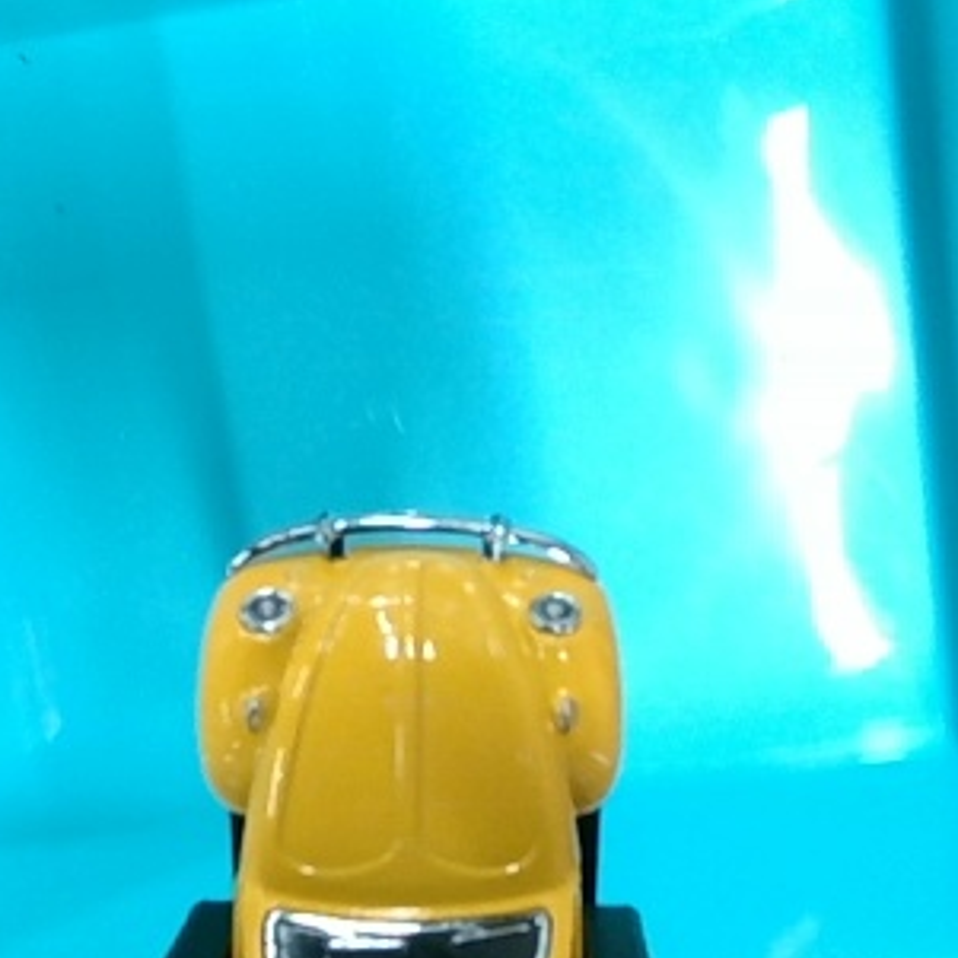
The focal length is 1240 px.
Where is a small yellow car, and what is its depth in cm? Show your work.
Location: (412, 676)
Endpoints: (237, 886), (584, 886)
Apparent span = 584 - 237 = 347 px
Physical span ~ 3.7 cm
Depth = focal length * physical span / apparent span = 1240 * 3.7 / 347 = 13.2 cm
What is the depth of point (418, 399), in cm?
31.8
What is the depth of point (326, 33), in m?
0.30
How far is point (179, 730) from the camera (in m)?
0.34
